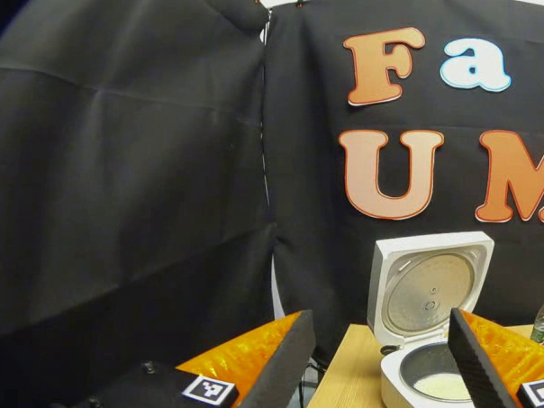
Query: Depth-wise, the spot at pixel (x=302, y=367) or the spot at pixel (x=281, y=253): which comes first?
Result: the spot at pixel (x=302, y=367)
Query: The spot at pixel (x=257, y=63) — depth? A rough figure will do. Write numbers in words.
Result: forty inches
Query: i need the depth for the spot at pixel (x=524, y=267)
A rough figure will do. Write numbers in words.
Result: twenty-four inches
